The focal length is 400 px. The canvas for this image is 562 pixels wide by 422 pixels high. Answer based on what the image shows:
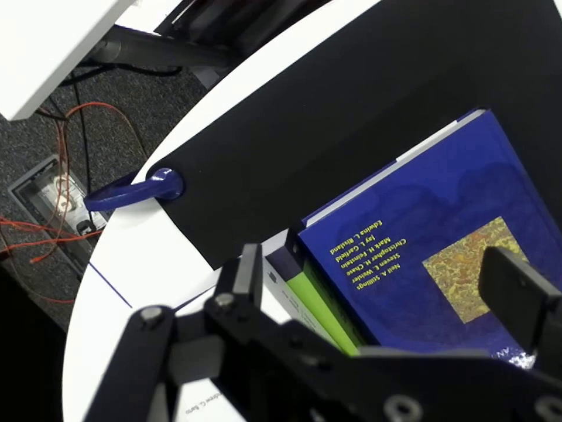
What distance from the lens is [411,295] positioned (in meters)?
0.356

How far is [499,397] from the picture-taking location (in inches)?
2.99

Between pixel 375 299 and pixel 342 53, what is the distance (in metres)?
0.216

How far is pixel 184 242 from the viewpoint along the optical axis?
15.85 inches

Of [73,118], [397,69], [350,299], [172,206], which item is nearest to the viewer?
[397,69]

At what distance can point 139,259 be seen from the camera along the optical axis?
0.415 meters

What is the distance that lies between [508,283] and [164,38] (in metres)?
0.525

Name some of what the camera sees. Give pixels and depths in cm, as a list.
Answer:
- green strip (326,316): 36.3 cm
- blue handle (127,194): 35.7 cm
- blue book (432,194): 32.6 cm
- black flat bag (332,117): 34.9 cm

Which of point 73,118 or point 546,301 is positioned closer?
point 546,301

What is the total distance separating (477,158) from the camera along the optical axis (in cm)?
31.5

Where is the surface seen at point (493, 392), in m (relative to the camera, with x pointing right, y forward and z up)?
(0.041, 0.077, -0.035)

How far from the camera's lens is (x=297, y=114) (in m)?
0.352

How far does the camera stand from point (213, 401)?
1.181 ft

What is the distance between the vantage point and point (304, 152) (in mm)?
361

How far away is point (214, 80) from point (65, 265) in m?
0.783

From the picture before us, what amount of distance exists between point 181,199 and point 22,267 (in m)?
1.196

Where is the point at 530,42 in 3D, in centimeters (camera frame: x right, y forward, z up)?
(20.0, 31.6, 13.5)

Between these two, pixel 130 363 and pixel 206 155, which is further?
pixel 206 155
